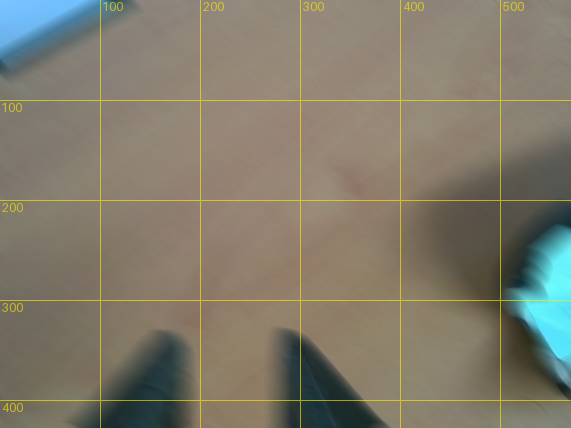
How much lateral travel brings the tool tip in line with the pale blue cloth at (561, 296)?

Right: 0.14m.

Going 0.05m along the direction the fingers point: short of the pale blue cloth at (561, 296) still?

Yes.

